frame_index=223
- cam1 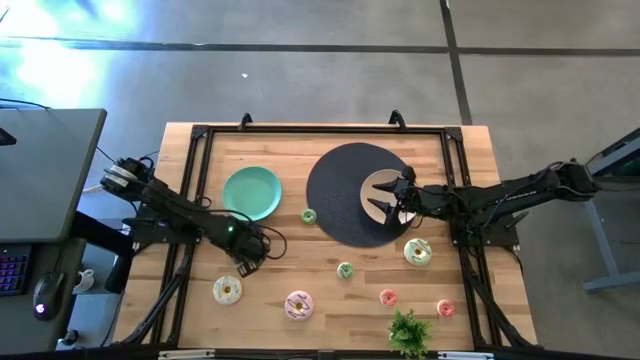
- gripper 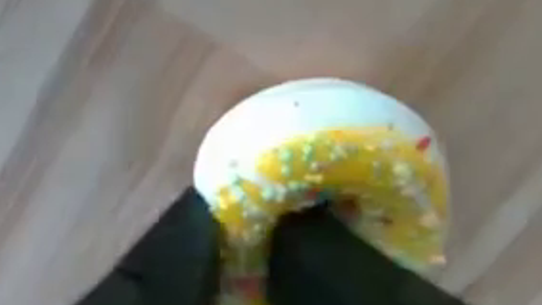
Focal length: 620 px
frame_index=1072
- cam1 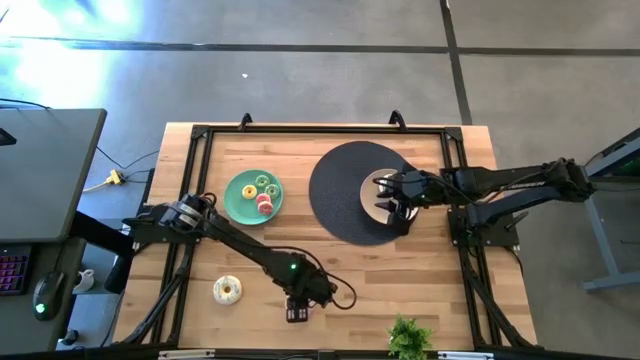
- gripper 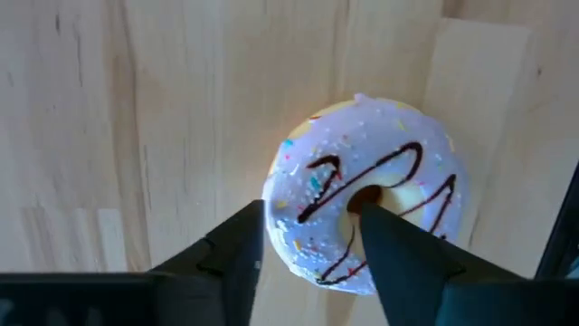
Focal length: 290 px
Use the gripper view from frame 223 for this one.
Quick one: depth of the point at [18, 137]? about 11.0 centimeters
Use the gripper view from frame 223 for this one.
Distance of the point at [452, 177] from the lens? about 12.2 centimeters
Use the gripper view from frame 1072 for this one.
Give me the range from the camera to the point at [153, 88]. about 11.8 centimeters
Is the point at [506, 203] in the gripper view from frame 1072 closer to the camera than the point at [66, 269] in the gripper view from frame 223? no
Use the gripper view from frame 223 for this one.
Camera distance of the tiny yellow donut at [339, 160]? about 8.8 centimeters
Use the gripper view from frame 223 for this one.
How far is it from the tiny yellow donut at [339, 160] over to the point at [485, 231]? about 5.3 centimeters
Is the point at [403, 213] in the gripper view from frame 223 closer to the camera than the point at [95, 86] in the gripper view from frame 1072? yes
